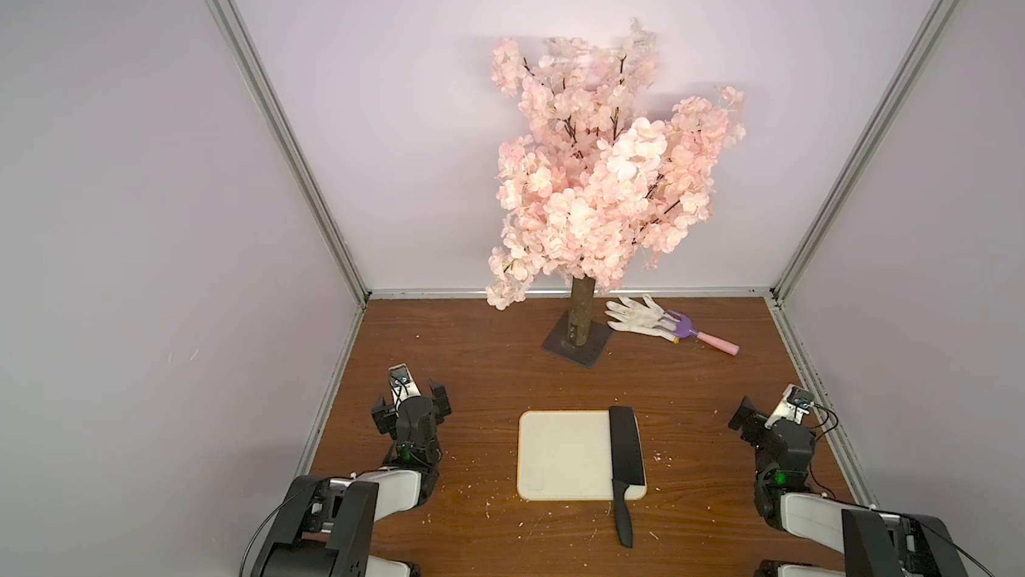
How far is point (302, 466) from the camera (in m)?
0.974
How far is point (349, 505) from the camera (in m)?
0.472
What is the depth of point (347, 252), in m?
1.156
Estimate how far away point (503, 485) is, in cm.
89.2
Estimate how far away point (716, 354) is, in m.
1.113
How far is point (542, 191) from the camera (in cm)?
65.3
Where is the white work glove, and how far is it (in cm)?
(624, 313), 118.7 cm
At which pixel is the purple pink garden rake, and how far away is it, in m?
(685, 329), 1.136 m
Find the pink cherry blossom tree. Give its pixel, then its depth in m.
(591, 185), 0.617 m
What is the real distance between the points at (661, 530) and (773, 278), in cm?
79.7
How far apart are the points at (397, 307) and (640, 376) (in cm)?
70.0
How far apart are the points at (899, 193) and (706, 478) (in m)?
0.773
